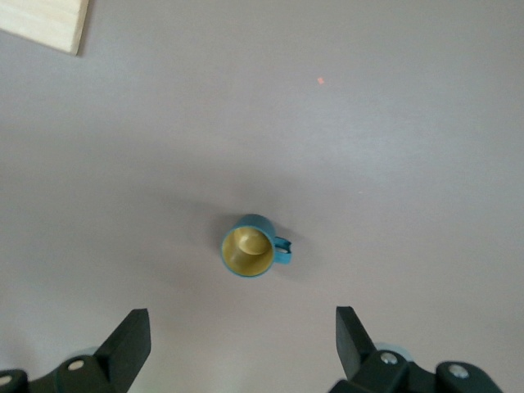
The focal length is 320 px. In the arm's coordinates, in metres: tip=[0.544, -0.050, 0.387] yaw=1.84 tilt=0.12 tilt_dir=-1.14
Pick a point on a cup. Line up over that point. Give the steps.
Cup: at (251, 246)
Spot straight below the gripper: (281, 202)
Error right in the image ≈ -0.052 m
Error up in the image ≈ -0.078 m
Image right, in the arm's axes = (cos(yaw), sin(yaw)) = (cos(1.84), sin(1.84)) = (-0.266, 0.964)
Image up, in the arm's axes = (-sin(yaw), cos(yaw)) = (-0.964, -0.266)
Move = error right × image right + error up × image up = -0.052 × (-0.266, 0.964) + (-0.078) × (-0.964, -0.266) = (0.089, -0.029) m
New position = tip + move = (0.544, -0.050) + (0.089, -0.029) = (0.633, -0.079) m
Distance to move = √(0.089² + (-0.029)²) = 0.094 m
Already lined up (within 0.02 m)? 0.094 ≥ 0.02, so no
